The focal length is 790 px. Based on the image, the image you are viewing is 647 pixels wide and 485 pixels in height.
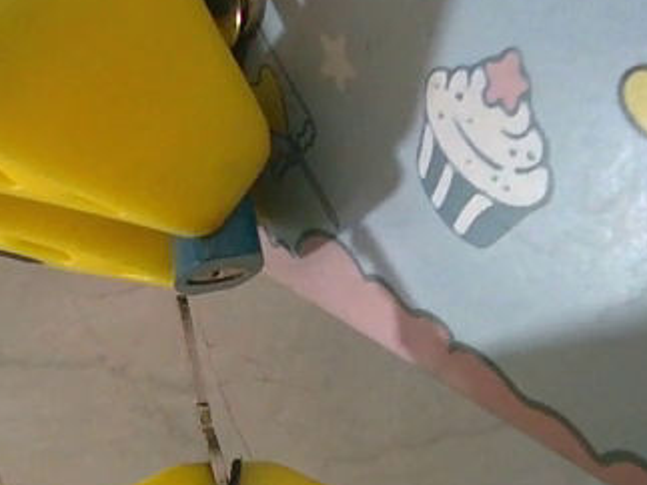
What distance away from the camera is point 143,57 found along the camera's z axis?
0.079 m

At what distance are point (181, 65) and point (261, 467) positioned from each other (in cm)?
4.5

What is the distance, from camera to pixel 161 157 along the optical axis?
84 mm

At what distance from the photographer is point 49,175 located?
7.7cm

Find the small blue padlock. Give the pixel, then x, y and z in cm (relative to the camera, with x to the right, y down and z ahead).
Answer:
(225, 255), at (-1.2, 0.2, 9.5)

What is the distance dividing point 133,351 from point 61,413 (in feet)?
0.095

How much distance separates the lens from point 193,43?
0.270 ft

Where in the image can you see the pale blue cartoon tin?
[625,31]

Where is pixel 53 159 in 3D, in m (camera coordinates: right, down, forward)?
(-0.027, -0.008, 0.076)

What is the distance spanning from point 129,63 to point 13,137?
1.4 cm

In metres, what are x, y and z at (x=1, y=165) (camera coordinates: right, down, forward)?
(-0.033, -0.008, 0.076)

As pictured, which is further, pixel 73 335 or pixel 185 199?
pixel 73 335

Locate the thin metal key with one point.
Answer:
(197, 369)

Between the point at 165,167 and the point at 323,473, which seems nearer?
the point at 165,167

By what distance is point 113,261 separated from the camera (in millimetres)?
109

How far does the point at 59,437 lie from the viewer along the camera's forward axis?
22.8 cm

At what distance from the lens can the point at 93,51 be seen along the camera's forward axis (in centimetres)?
7.5

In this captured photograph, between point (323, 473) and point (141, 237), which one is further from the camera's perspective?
point (323, 473)

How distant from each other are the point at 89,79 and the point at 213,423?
146mm

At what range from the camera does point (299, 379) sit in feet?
0.672
